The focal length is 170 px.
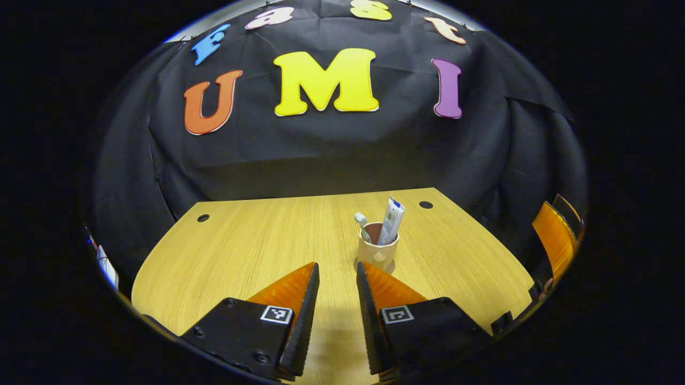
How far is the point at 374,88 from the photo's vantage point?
0.486 m

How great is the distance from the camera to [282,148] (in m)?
0.564

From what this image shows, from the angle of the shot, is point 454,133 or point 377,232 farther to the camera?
point 454,133

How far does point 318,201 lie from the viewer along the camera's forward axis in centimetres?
64.8

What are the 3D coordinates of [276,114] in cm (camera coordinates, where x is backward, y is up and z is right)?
(-49.4, 31.9, -22.2)

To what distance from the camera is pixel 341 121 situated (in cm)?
53.9

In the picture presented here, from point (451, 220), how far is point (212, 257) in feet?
2.528

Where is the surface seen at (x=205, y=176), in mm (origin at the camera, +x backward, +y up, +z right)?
(-560, 95, -583)

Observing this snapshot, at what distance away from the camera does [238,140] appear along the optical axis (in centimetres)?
52.0

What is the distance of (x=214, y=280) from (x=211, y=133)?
1.908 ft

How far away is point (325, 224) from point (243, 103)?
0.570m

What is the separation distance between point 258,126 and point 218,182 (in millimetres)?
322

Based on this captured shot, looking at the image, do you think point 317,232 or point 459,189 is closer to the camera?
point 317,232

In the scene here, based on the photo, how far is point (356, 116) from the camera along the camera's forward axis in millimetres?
538

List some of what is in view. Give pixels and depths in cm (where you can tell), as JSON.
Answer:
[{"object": "thin round coaster", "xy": [358, 263]}, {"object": "beige cup", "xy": [378, 253], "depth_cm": 28.1}, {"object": "toothbrush", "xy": [362, 220], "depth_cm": 28.7}, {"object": "wooden table", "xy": [240, 251], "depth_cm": 39.0}, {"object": "toothpaste tube", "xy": [392, 220]}]

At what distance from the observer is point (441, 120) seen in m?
0.546

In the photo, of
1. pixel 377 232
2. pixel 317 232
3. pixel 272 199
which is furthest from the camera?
pixel 272 199

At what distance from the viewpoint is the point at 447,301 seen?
6.0cm
